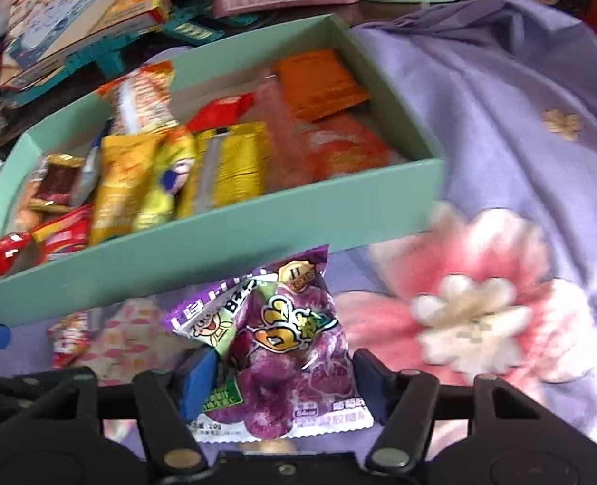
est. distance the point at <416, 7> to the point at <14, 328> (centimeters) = 62.3
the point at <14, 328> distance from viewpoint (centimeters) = 22.3
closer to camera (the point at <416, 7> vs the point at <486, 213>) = point at <486, 213>
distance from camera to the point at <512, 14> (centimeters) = 28.6
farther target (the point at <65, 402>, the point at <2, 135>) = point at <2, 135>
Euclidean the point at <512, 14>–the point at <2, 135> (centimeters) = 86.2
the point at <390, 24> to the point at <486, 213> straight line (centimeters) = 31.7
